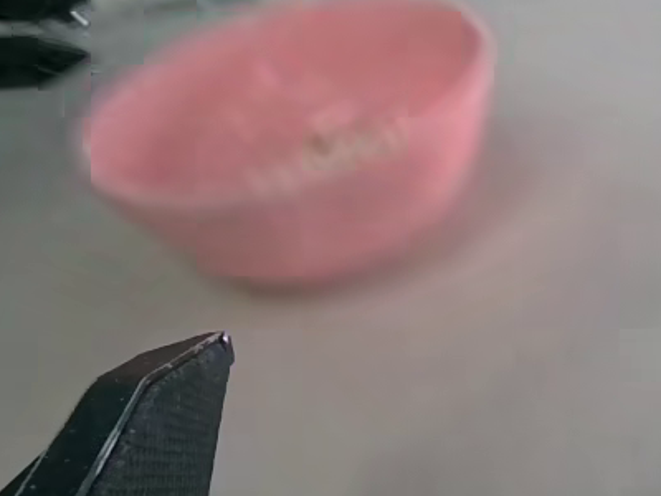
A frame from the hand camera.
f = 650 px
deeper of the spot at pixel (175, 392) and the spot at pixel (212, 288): The spot at pixel (212, 288).
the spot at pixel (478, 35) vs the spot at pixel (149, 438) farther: The spot at pixel (478, 35).
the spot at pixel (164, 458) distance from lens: 7.4 cm.
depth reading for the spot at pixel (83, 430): 7.0 cm.
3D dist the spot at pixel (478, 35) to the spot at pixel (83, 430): 19.9 cm.
